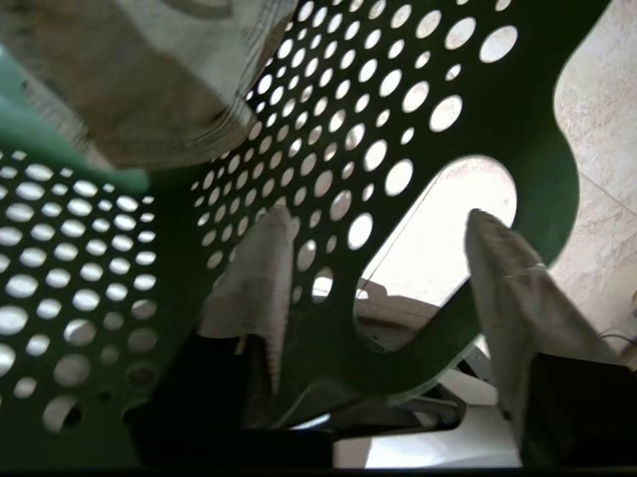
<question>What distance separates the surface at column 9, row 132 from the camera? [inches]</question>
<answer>15.7 in</answer>
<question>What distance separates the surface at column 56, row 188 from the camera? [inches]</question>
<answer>15.6 in</answer>
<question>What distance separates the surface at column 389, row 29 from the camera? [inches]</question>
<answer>10.2 in</answer>
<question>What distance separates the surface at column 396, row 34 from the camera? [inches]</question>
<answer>10.0 in</answer>
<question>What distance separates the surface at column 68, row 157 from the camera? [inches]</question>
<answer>16.5 in</answer>
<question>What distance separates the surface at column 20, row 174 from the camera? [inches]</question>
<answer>15.1 in</answer>
